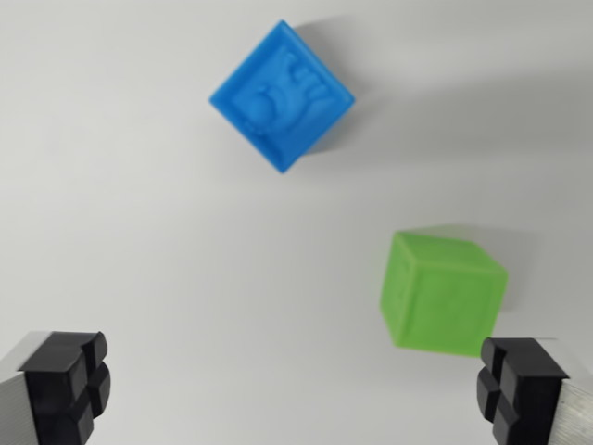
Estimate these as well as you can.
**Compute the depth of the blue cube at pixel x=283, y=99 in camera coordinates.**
Close to 9.5 inches.

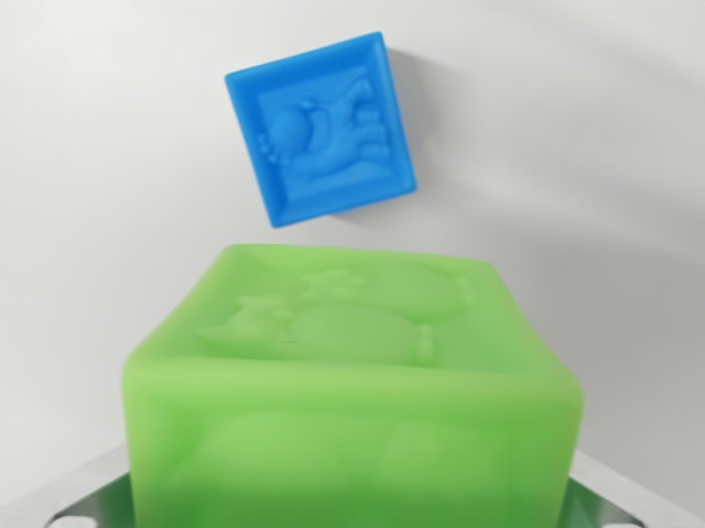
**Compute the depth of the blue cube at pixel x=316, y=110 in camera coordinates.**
Close to 7.6 inches.

